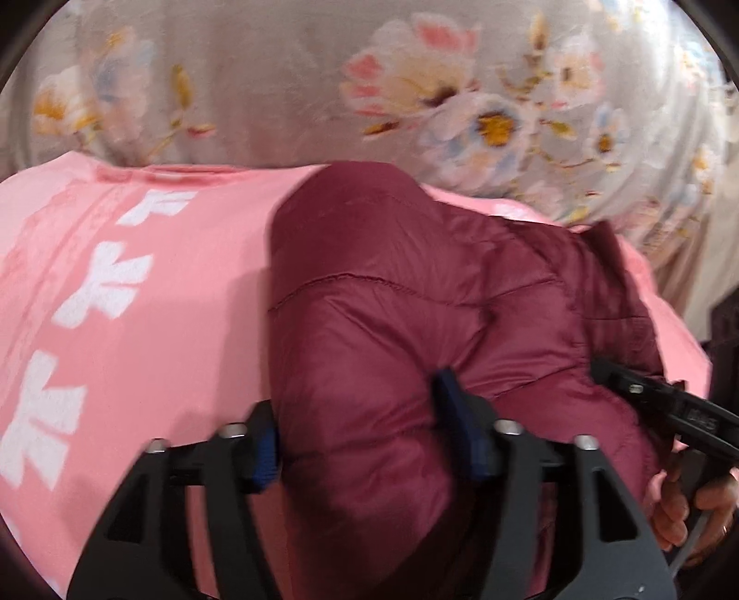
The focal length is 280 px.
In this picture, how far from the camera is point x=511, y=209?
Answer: Around 47.7 centimeters
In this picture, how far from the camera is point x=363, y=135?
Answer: Around 35.8 centimeters
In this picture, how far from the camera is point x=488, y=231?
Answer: Around 17.9 centimeters
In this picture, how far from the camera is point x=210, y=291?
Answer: Around 20.7 centimeters
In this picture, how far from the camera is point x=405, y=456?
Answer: Around 7.9 centimeters
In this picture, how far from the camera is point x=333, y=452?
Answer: Around 7.6 centimeters
